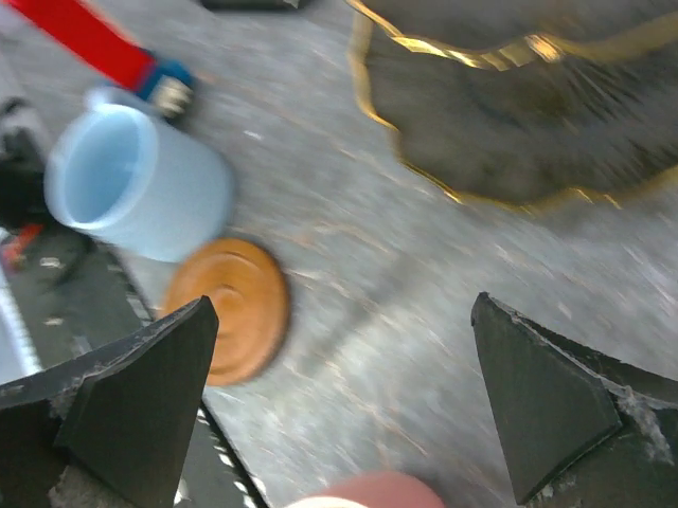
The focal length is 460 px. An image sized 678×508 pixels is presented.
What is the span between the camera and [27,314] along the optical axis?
0.429 metres

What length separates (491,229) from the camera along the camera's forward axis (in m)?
0.288

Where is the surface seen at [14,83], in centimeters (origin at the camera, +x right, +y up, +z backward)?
(-37.8, 20.0, -53.8)

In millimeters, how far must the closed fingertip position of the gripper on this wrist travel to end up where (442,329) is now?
153

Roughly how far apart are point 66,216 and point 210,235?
0.322 feet

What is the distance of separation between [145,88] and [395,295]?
0.893 ft

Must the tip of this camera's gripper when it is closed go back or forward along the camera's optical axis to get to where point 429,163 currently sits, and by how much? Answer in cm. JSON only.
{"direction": "forward", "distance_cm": 12.9}

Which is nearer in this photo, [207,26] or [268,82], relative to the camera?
[268,82]

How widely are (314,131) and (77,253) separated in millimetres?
245

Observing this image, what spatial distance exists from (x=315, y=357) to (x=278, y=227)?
10.3 centimetres

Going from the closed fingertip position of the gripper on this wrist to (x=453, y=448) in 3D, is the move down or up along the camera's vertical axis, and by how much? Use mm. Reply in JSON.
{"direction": "down", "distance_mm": 97}

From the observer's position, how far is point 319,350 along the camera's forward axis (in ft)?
1.030

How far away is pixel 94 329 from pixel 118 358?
344mm

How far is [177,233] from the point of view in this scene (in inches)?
13.31

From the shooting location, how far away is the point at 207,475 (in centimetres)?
32.3

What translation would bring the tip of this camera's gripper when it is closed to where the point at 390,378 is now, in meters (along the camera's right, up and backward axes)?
(0.031, -0.062, -0.142)

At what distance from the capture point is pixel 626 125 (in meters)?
0.249

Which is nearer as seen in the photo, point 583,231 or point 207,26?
point 583,231

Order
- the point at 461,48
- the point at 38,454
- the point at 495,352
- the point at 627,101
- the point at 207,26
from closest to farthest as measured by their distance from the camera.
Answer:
the point at 38,454 < the point at 495,352 < the point at 461,48 < the point at 627,101 < the point at 207,26

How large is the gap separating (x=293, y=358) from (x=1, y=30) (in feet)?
1.932

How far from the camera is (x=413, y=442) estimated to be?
27.7 cm

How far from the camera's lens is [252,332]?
1.077ft

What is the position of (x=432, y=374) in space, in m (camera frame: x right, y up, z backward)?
(0.058, -0.074, -0.281)

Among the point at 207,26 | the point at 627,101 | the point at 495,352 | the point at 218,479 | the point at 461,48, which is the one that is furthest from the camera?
the point at 207,26

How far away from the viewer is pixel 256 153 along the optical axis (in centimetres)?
37.5

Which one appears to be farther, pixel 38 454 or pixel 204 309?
pixel 204 309

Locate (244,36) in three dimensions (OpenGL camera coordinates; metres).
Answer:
(-0.085, 0.195, -0.411)
